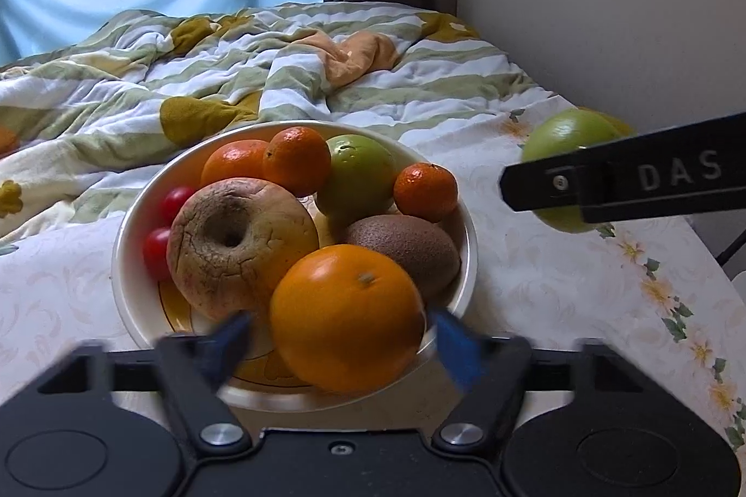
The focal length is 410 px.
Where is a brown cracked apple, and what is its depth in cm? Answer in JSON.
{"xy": [237, 236], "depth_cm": 16.7}
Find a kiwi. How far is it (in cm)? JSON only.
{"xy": [427, 253], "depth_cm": 18.8}
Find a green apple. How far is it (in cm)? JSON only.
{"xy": [358, 190], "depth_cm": 21.2}
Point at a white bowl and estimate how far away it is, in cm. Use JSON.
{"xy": [288, 393], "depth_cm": 15.1}
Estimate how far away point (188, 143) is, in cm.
58.6
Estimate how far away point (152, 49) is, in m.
0.816
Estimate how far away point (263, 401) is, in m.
0.147
